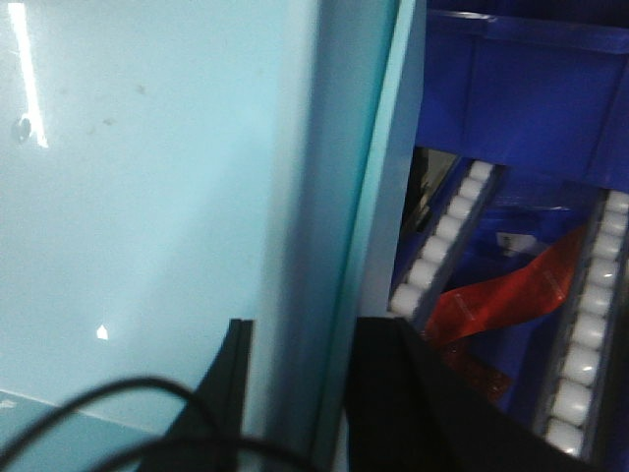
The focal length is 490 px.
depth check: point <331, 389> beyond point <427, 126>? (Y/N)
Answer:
N.
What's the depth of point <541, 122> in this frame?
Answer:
496 mm.
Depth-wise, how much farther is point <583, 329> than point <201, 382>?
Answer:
324 mm.
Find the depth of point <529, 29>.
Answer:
443 mm.
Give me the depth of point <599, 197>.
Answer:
527 mm.
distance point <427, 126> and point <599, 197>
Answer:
198 mm.
